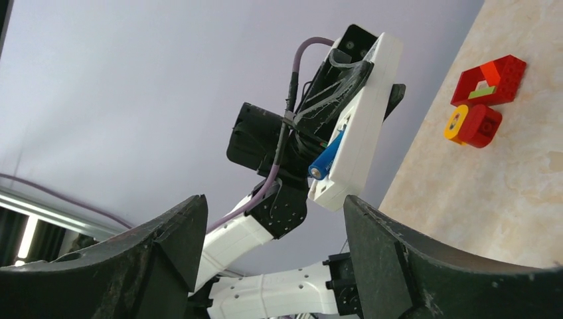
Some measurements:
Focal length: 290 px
Checking: how far is the surface at (223, 254) from the surface at (224, 23)? No need to be exact. Reply in plain English. Looks like 50 cm.
how far is it the surface at (293, 295) to the surface at (498, 37)
No need to be exact. Reply in plain English. That's roughly 57 cm.
Check whether the surface at (223, 254) lies at a greater depth than the surface at (498, 37). no
i need the depth for the surface at (293, 295)
No need to be exact. Reply in plain English. It's 43 cm away.
how far away is the surface at (224, 23) from the camera in this shot
No need to be exact. Reply in plain English. The depth is 64 cm.
Estimate the real-world distance between the surface at (330, 96) and the surface at (34, 165). No need to be exact. Reply in plain English. I get 79 cm.
